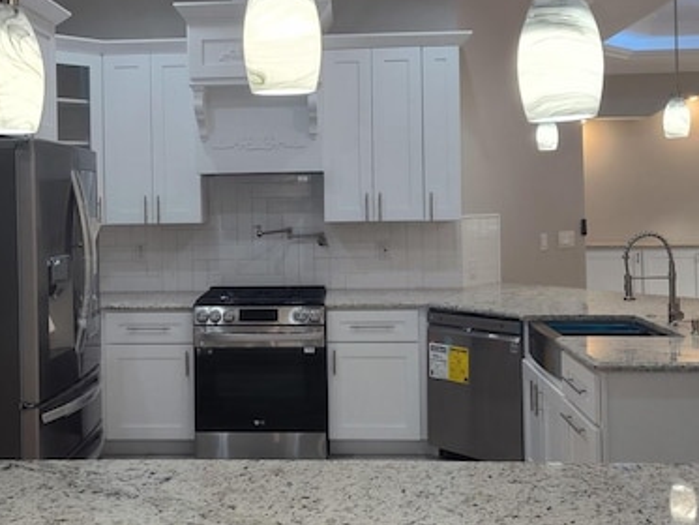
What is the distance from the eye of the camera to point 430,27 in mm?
4426

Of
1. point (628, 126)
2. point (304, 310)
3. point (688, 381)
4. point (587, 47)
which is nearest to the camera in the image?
point (587, 47)

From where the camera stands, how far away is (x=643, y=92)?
778 cm

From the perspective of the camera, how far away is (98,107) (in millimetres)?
4177

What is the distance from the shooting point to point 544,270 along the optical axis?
515 centimetres

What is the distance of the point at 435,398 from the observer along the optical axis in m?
4.02

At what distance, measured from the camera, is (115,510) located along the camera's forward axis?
1.28 meters

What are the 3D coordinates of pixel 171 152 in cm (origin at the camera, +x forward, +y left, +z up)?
(422, 104, 64)

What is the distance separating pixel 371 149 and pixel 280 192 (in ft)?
2.20

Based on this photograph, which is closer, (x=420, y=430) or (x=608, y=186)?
(x=420, y=430)

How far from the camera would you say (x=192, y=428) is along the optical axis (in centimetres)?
411

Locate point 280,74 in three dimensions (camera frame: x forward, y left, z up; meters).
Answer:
(1.08, 0.10, 0.28)

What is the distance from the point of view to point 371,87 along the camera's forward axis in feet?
13.8

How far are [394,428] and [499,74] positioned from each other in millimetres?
2293

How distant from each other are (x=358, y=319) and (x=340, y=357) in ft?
0.74

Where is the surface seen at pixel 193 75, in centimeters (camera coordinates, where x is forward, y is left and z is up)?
(396, 86, 103)

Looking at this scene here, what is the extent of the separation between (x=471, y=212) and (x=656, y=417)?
7.37 ft

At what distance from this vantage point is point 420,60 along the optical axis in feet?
13.8

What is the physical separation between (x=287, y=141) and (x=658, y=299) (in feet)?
6.96

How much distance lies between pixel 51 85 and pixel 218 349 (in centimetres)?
160

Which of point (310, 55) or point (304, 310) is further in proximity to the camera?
point (304, 310)

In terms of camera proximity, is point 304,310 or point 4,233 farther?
point 304,310

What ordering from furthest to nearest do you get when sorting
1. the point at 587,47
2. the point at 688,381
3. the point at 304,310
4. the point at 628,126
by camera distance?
the point at 628,126, the point at 304,310, the point at 688,381, the point at 587,47
